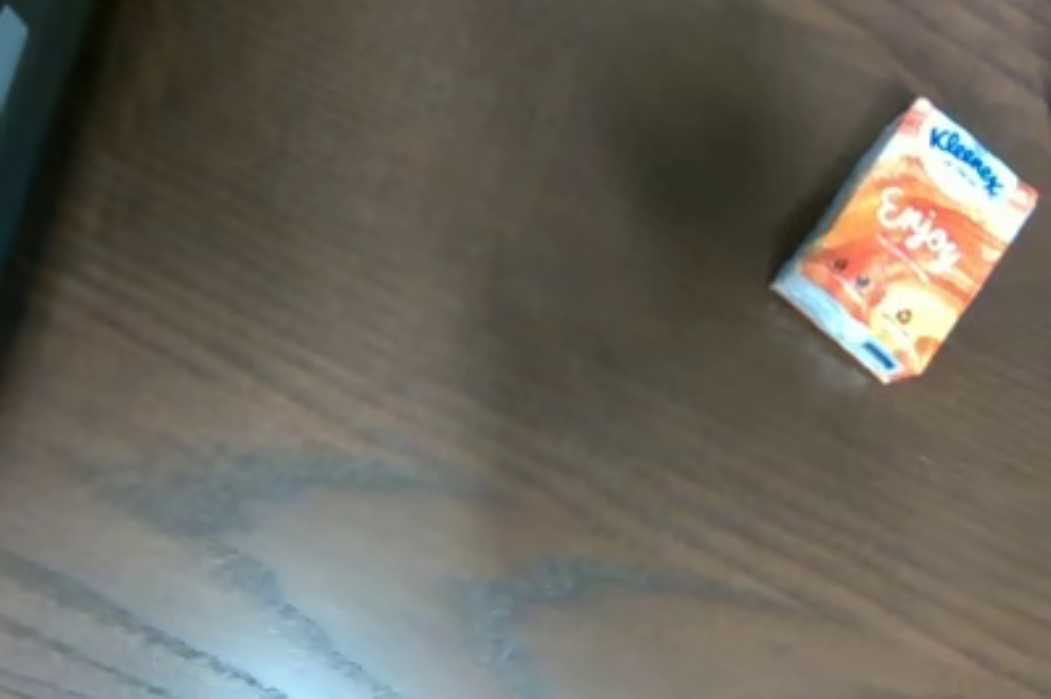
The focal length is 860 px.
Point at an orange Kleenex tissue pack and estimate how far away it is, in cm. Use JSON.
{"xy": [883, 278], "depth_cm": 25.6}
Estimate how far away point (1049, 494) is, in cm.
29.1
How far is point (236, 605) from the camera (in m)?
0.254
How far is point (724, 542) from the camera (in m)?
0.275
